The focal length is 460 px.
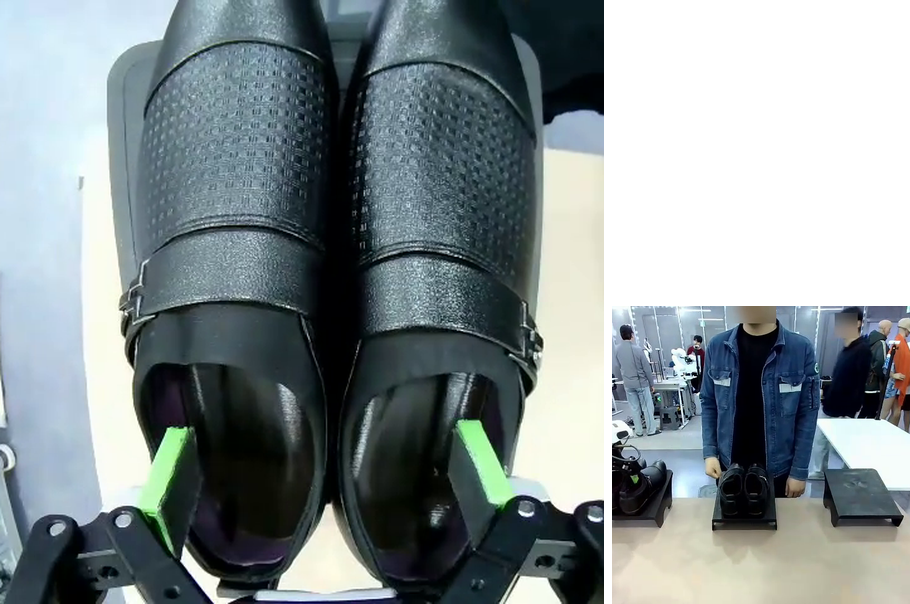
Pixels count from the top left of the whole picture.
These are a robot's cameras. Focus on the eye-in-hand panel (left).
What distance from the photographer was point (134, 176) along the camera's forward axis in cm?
20.0

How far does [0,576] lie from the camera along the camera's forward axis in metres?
1.05

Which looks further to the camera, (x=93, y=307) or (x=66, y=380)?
(x=66, y=380)

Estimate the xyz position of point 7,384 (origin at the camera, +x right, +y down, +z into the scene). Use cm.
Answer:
(-96.4, 26.3, 126.3)

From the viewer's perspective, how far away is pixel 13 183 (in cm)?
125.5

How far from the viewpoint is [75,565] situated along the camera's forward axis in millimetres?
83

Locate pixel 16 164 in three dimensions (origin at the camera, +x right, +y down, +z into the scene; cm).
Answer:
(-94.9, -45.4, 125.5)

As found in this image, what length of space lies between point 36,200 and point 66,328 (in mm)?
418

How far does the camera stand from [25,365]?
1.26 m

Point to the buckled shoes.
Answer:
[410,294]

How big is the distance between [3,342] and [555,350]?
1511mm

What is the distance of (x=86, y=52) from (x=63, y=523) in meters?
1.58

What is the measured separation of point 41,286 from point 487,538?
144.3cm

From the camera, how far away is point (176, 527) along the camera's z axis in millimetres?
105

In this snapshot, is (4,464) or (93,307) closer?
(93,307)

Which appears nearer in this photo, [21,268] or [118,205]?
[118,205]

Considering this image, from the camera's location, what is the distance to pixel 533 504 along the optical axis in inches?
3.55

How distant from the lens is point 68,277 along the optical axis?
4.094 ft
